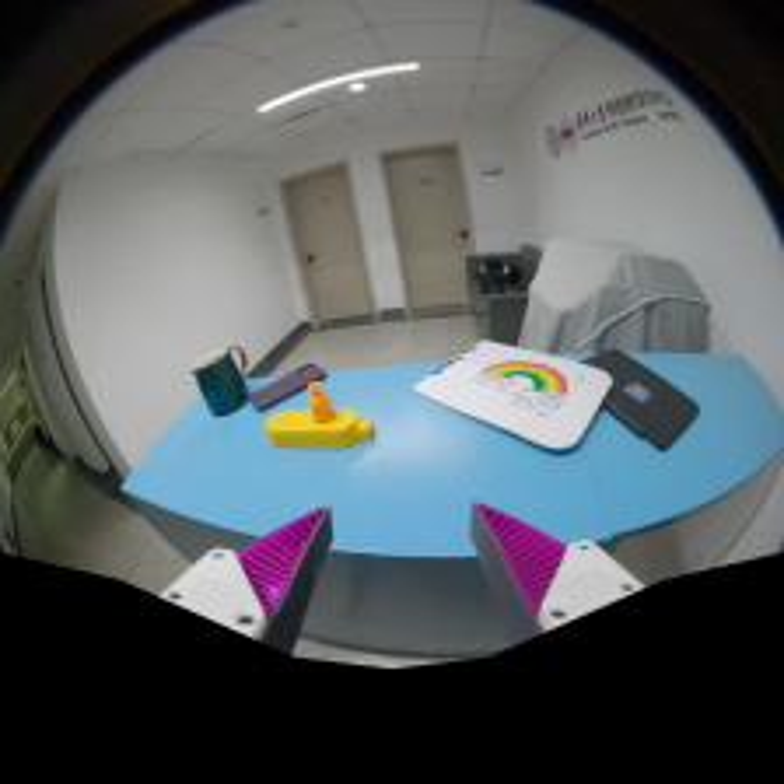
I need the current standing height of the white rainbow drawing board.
1.9 cm
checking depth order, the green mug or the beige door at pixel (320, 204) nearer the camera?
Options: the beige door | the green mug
the green mug
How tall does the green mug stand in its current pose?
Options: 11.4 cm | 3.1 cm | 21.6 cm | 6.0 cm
11.4 cm
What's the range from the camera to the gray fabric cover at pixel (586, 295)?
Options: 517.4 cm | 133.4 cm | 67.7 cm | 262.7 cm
67.7 cm
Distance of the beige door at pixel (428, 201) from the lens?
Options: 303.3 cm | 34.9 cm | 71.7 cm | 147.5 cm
303.3 cm
